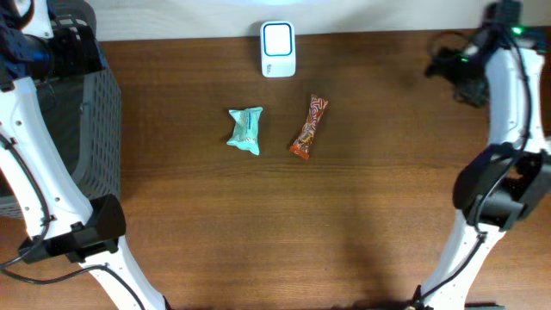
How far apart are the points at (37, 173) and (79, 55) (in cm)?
20.8
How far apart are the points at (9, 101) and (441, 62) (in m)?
0.757
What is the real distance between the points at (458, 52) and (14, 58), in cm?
76.1
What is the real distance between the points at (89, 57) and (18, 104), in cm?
19.5
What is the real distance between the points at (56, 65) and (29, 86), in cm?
12.3
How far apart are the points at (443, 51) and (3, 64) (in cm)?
76.6
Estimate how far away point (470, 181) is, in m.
0.573
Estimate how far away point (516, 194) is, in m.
0.554
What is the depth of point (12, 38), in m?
0.419
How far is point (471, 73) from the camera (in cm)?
73.9
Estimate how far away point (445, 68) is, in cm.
79.5
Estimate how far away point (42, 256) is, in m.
0.462
